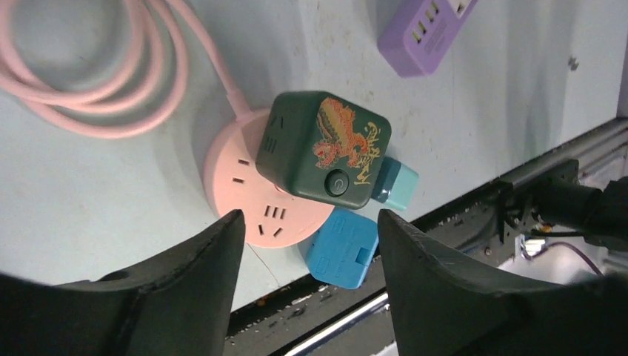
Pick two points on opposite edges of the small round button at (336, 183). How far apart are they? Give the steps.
True span ≈ 1.4 cm
Endpoints: (336, 170), (336, 196)
Apparent span = 196 − 170 = 26 px
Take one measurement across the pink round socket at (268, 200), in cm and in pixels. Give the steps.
True span ≈ 9.8 cm
Endpoints: (222, 131), (296, 242)
Apparent span = √((296 − 222)² + (242 − 131)²) = 133 px
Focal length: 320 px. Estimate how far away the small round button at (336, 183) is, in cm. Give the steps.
Distance = focal length × true span / apparent span = 320 × 1.4 / 26 = 17.2 cm
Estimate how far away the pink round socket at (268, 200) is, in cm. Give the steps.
Distance = focal length × true span / apparent span = 320 × 9.8 / 133 = 23.6 cm
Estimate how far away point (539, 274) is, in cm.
53.5
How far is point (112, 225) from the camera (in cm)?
20.5
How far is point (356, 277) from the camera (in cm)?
28.4
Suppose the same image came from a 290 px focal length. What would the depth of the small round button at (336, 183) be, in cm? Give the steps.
Distance = focal length × true span / apparent span = 290 × 1.4 / 26 = 15.6 cm
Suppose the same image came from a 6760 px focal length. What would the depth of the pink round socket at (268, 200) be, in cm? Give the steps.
Distance = focal length × true span / apparent span = 6760 × 9.8 / 133 = 498.1 cm
